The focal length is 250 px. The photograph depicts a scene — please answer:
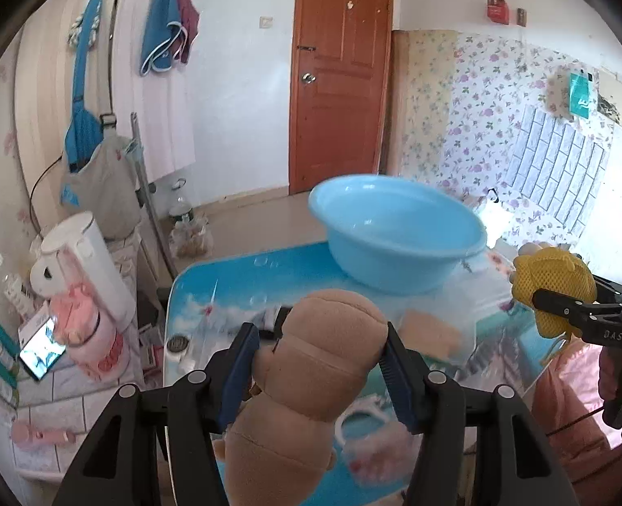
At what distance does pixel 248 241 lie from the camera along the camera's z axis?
1.279 m

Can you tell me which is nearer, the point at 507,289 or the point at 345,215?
the point at 507,289

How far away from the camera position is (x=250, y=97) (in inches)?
48.38

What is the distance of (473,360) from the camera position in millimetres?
213

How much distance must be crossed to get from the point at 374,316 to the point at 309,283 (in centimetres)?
21.6

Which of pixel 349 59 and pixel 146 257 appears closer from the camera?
pixel 146 257

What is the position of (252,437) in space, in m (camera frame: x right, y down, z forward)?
(-0.023, 0.070, 0.076)

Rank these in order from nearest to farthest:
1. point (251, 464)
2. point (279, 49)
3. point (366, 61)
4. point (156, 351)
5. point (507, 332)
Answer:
1. point (251, 464)
2. point (507, 332)
3. point (156, 351)
4. point (279, 49)
5. point (366, 61)

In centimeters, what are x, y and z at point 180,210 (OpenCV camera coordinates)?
(-73.7, -24.4, 127.7)

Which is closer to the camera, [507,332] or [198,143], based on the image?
[507,332]

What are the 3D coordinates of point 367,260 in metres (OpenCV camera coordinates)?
(0.061, 0.008, 0.269)

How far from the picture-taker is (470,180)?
137.7cm

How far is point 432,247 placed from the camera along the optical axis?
1.185 feet

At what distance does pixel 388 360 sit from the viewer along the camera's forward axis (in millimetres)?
93

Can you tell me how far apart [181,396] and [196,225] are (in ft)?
4.418

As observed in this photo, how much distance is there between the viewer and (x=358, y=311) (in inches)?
3.91

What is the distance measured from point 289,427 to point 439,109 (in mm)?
1898

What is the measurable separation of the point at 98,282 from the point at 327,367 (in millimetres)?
353

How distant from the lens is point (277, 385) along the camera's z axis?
88 mm

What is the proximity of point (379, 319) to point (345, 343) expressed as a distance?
0.020 metres

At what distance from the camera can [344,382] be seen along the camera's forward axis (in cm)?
8.7

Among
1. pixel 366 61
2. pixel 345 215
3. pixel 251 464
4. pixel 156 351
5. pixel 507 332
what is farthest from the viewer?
pixel 366 61

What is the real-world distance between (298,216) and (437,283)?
50.11 inches
